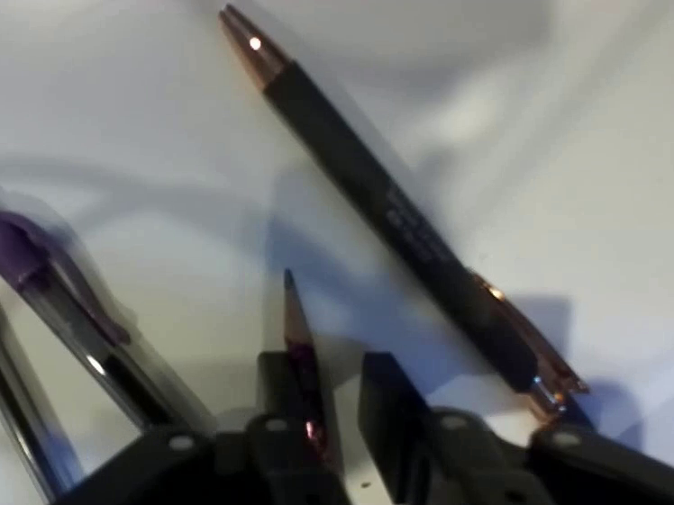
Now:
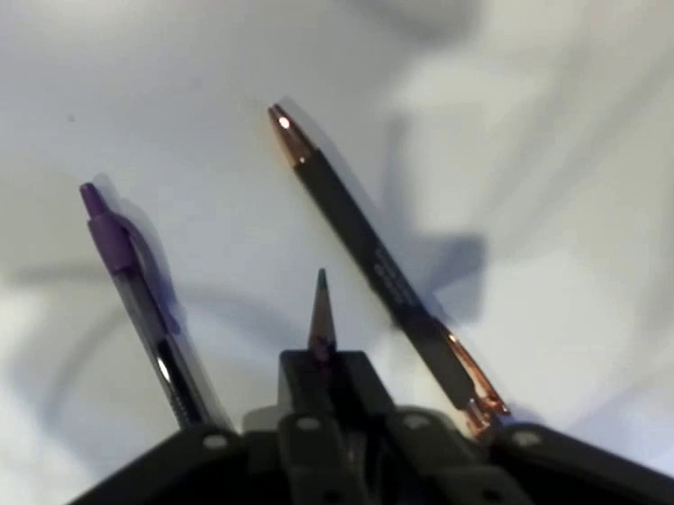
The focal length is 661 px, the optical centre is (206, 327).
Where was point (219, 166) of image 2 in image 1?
[160, 103]
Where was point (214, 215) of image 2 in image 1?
[163, 170]
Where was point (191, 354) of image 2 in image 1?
[151, 363]
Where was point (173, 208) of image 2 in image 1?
[106, 167]
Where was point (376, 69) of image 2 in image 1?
out of view
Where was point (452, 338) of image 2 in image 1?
[503, 298]
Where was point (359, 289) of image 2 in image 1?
[370, 247]
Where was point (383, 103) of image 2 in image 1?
out of view
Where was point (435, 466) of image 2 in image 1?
on the gripper
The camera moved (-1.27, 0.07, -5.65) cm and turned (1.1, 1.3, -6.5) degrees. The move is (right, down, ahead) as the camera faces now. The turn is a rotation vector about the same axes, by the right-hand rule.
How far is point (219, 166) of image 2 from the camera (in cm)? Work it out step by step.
Match in image 1: (160, 103)
Lens distortion: small
With the camera's turn undone = (160, 103) rotated by (-1.1, -1.3, 6.5) degrees = (170, 112)
Shift in y = 112 − 166 = -54 px
Pixels from centre = 112 − 327 = -215 px
Depth = (focal length × move down − pixels from centre × move ahead) / shift = (661 × 0.07 − (-215) × (-5.65)) / (-54) = (46.27 − 1214.75) / (-54) = -1168.48 / (-54) = 21.6 cm
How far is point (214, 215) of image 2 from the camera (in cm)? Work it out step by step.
Match in image 1: (163, 170)
Lens distortion: small
With the camera's turn undone = (163, 170) rotated by (-1.1, -1.3, 6.5) degrees = (165, 178)
Shift in x = 165 − 214 = -49 px
Pixels from centre = 165 − 206 = -41 px
Depth = (focal length × move right − pixels from centre × move ahead) / shift = (661 × (-1.27) − (-41) × (-5.65)) / (-49) = (-839.47 − 231.65) / (-49) = -1071.12 / (-49) = 21.9 cm
